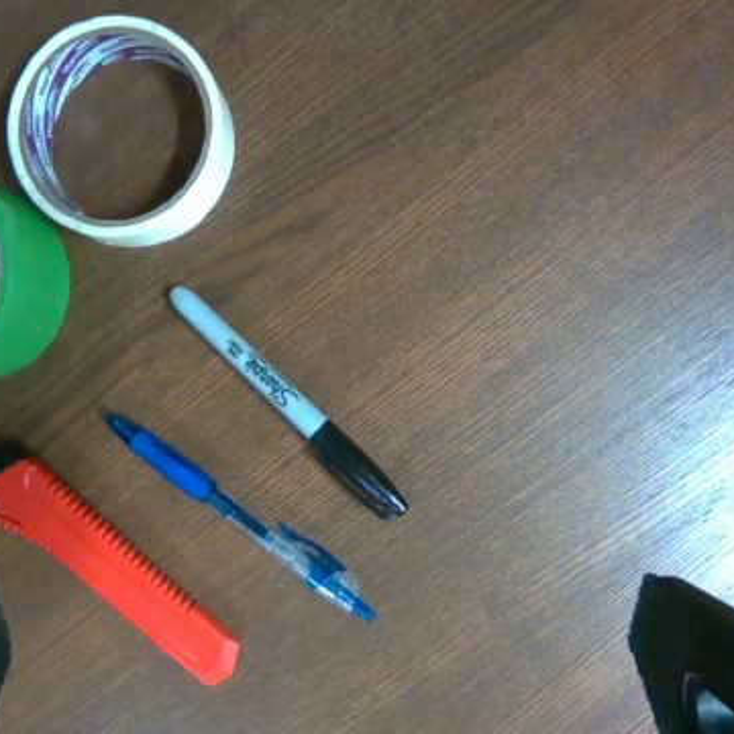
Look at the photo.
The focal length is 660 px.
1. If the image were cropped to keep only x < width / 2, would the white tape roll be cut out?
No
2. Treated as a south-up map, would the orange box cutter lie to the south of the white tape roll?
No
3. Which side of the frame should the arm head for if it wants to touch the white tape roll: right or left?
Left
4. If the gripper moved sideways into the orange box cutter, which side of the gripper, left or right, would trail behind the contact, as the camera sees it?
Right
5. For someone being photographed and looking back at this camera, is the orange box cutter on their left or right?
Right
